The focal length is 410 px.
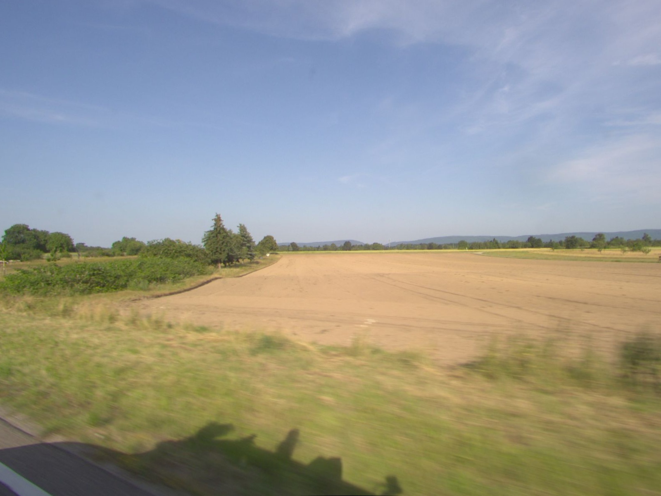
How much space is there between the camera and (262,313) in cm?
1570

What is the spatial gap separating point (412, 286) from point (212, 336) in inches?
818

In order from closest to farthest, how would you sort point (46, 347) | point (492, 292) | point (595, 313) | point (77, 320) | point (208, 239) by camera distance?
point (46, 347) → point (77, 320) → point (595, 313) → point (492, 292) → point (208, 239)

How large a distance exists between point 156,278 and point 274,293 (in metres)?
11.8

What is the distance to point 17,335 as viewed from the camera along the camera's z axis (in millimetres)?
8812

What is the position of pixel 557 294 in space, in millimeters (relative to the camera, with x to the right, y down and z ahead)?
(11860, 2299, 20587)

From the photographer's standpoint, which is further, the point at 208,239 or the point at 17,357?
the point at 208,239

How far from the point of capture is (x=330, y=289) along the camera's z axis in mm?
27831

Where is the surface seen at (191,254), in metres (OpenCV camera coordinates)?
(-15.70, 0.78, 46.84)

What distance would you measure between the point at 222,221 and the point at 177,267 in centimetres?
3414

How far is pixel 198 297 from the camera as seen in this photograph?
25.2 m

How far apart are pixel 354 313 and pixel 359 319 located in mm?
1560

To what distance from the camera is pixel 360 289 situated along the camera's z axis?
26.7m

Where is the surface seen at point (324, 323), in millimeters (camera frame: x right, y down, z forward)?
(-174, 2319, 12956)

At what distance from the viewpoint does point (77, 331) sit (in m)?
9.93

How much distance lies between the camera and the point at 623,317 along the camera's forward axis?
12.6 meters

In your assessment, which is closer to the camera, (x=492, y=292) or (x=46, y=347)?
(x=46, y=347)

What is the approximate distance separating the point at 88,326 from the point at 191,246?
130 feet

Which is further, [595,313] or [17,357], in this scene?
[595,313]

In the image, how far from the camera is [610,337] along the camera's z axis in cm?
955

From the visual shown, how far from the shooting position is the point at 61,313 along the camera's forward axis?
1361 centimetres

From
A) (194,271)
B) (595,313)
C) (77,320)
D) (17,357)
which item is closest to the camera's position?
(17,357)

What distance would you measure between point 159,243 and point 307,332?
40.6 metres
